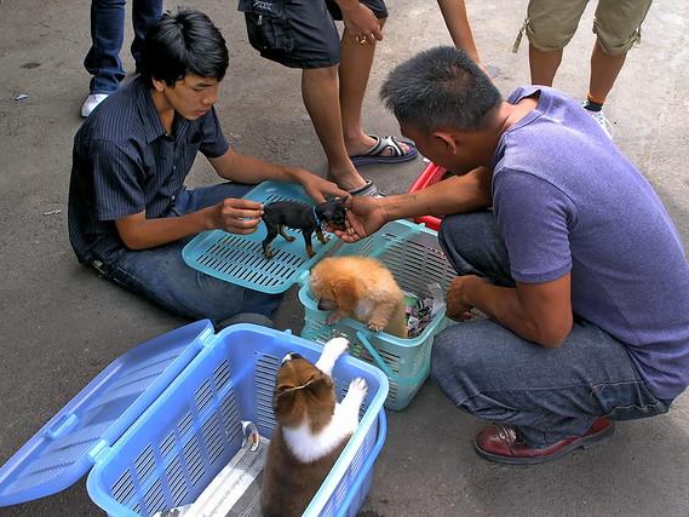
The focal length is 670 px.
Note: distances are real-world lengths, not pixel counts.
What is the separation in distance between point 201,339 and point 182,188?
1028 millimetres

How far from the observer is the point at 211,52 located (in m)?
2.07

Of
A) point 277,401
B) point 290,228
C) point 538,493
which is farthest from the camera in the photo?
point 290,228

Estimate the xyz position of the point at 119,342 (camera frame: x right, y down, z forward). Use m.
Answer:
(-0.83, 0.31, 2.50)

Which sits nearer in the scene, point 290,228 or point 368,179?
point 290,228

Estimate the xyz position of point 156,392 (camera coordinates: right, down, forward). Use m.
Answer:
(-0.48, 0.35, 1.74)

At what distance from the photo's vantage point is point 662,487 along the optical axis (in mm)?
2031

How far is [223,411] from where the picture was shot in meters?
2.01

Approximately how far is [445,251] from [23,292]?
171 centimetres

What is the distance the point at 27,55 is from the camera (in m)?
4.21

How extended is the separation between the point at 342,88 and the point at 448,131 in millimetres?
1581

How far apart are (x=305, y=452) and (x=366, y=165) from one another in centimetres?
195

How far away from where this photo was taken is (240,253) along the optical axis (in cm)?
246

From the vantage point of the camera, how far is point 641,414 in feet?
6.21

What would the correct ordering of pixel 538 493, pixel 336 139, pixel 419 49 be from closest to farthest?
1. pixel 538 493
2. pixel 336 139
3. pixel 419 49

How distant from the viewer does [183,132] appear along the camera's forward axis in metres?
2.38

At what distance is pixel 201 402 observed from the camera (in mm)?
1897

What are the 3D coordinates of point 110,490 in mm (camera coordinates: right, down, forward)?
(-558, 556, 1610)

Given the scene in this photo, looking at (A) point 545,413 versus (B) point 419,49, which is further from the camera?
(B) point 419,49

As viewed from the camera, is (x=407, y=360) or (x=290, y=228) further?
(x=290, y=228)

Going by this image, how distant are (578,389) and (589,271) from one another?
363mm

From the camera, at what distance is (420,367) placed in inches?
86.0

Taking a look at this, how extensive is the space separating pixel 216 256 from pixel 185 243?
14 centimetres
